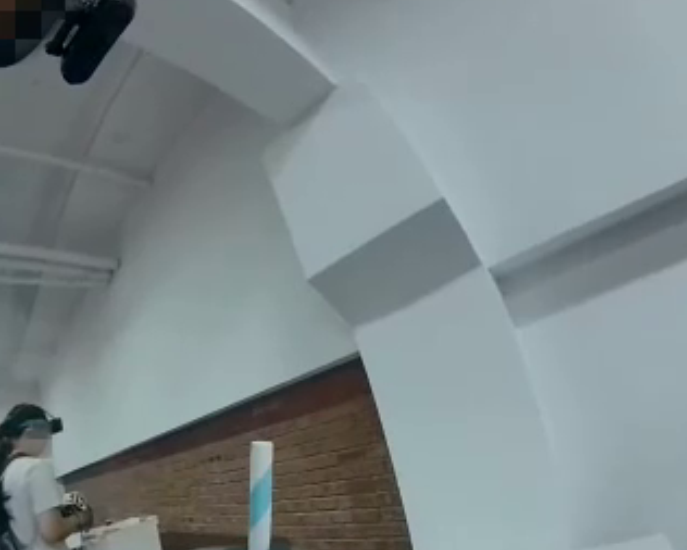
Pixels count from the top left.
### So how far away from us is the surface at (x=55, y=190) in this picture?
184.1cm from the camera.

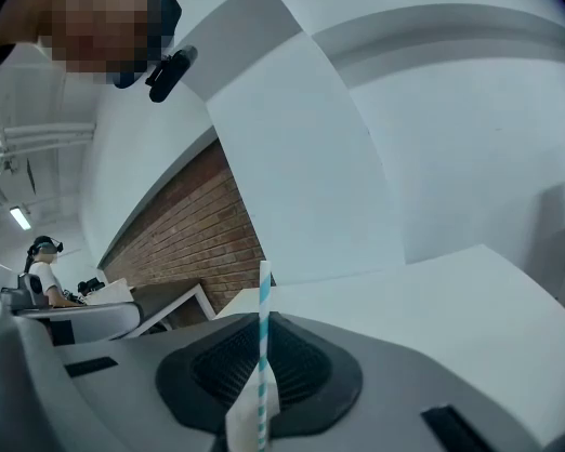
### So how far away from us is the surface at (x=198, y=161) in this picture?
76.4cm from the camera.

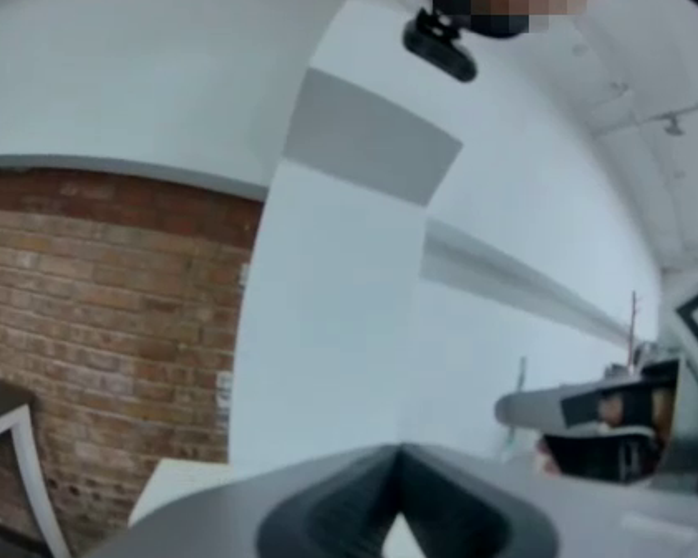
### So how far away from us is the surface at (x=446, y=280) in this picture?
89.9cm from the camera.

